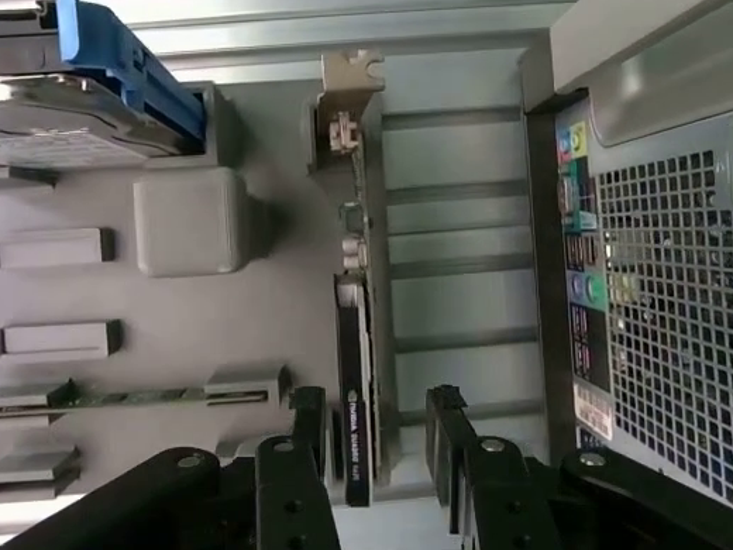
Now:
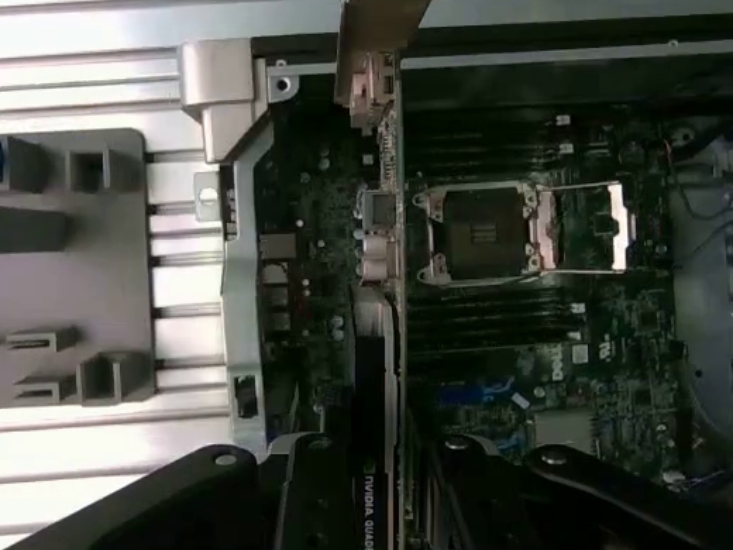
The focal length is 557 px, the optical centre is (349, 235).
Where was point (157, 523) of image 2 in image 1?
on the gripper
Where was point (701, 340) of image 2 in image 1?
out of view
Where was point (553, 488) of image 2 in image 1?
on the gripper
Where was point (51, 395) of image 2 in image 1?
hidden
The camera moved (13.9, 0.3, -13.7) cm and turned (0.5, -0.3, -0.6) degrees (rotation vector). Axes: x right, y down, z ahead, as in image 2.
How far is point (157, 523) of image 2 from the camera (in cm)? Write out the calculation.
In image 1: it moves with the camera, so can't triangulate
Depth ≈ 8.2 cm
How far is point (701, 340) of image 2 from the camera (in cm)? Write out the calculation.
In image 1: out of view, so can't triangulate
Depth ≈ 41.6 cm
